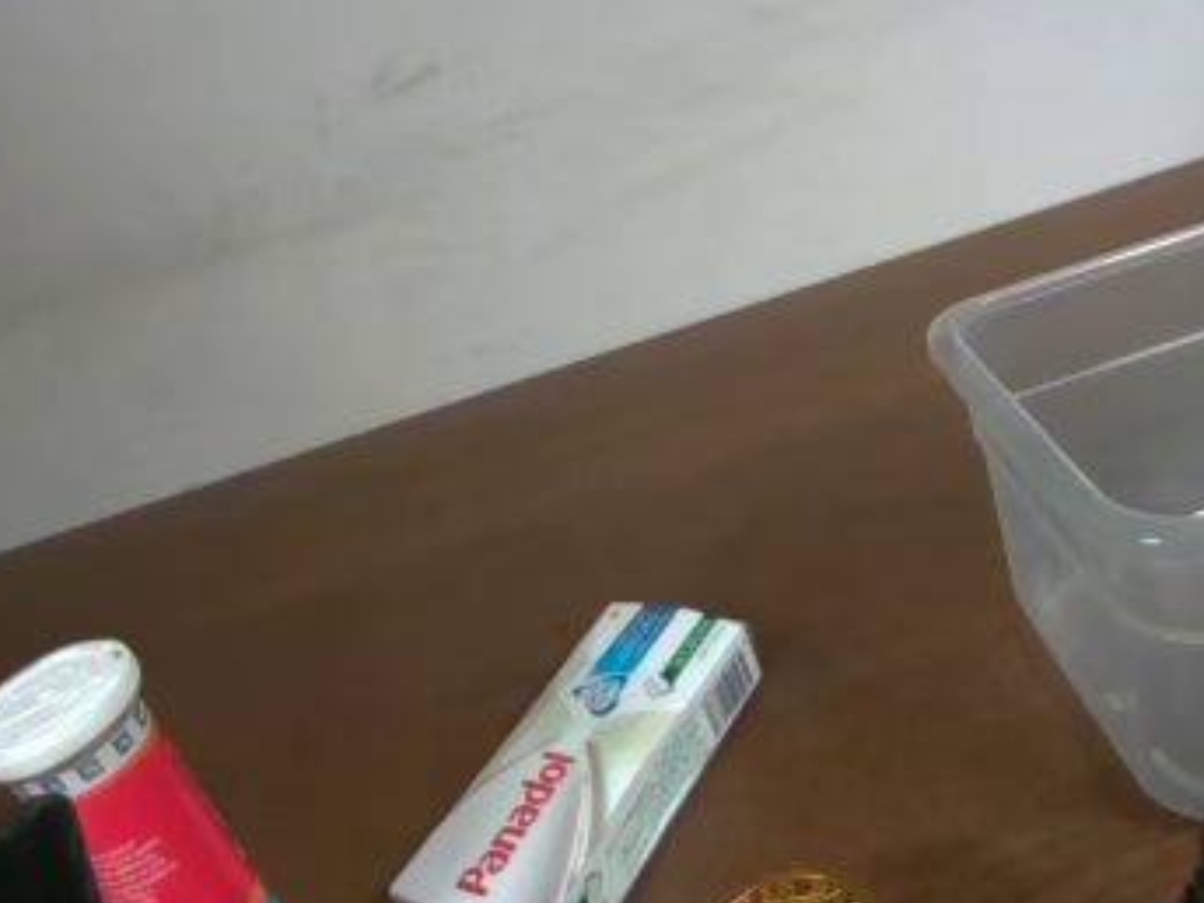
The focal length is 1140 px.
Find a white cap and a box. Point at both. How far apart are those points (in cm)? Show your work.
White cap: pixel (47, 712), depth: about 20.2 cm
Box: pixel (516, 883), depth: about 28.8 cm
Gap across the image: about 9.7 cm
Depth gap = 28.8 - 20.2 = 8.6 cm
Total distance = sqrt(gap across the image^2 + depth gap^2) = sqrt(9.7^2 + 8.6^2) = 13.0 cm
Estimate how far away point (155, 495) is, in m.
0.627
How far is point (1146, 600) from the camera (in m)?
0.237
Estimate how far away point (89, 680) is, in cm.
20.7
